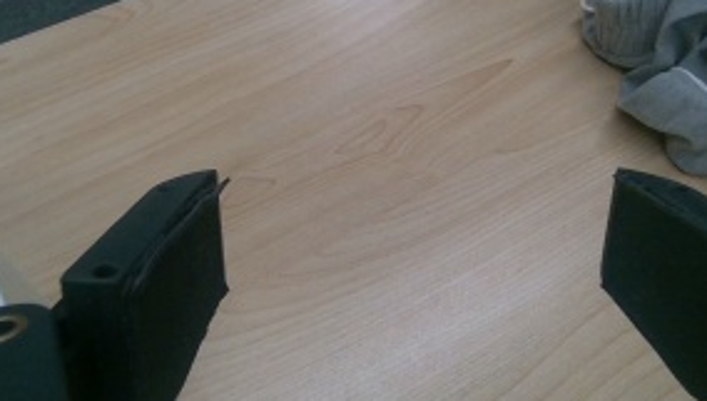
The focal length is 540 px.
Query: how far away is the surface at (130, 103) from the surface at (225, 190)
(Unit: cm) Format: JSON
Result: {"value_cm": 8.8}
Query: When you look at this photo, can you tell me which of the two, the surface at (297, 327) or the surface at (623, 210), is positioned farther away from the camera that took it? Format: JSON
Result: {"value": "surface at (297, 327)"}
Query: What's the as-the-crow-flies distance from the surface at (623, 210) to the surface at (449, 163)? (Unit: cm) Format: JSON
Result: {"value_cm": 20.9}
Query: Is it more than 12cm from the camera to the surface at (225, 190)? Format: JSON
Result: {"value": true}
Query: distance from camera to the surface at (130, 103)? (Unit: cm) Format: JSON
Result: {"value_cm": 32.0}
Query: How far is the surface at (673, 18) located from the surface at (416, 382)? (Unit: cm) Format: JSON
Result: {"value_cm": 23.8}
